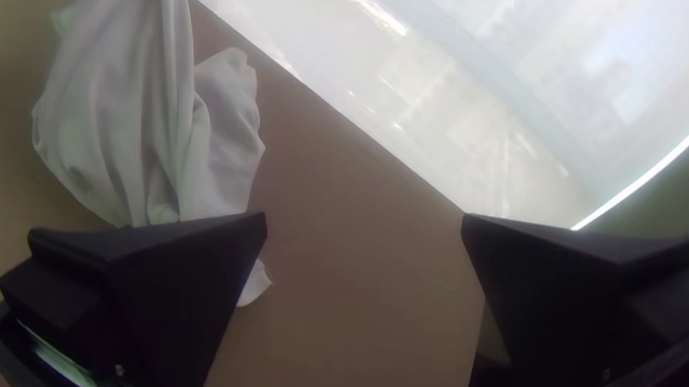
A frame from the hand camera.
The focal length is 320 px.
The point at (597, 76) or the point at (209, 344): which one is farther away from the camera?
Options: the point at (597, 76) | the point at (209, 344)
the point at (597, 76)
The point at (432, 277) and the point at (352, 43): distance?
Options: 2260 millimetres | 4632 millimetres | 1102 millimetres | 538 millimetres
538 millimetres
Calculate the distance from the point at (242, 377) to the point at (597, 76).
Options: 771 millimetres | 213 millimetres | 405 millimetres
771 millimetres
